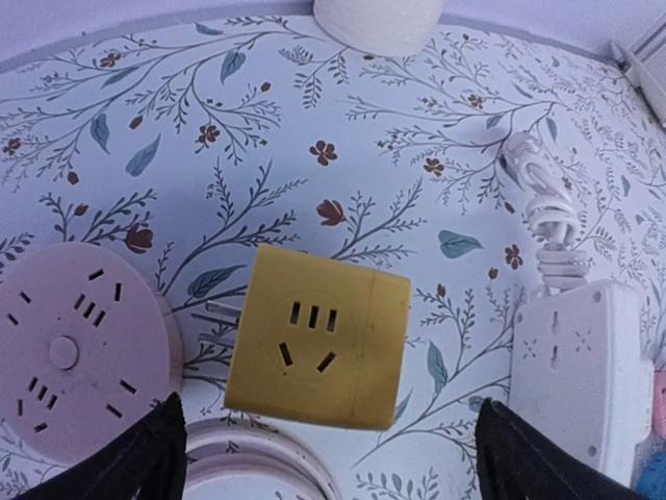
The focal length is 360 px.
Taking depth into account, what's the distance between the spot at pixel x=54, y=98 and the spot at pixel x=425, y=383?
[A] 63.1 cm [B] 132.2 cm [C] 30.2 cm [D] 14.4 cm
[C] 30.2 cm
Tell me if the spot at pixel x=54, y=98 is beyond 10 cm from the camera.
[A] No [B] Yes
[B] Yes
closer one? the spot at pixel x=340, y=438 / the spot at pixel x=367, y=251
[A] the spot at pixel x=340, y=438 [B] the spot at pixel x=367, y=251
[A] the spot at pixel x=340, y=438
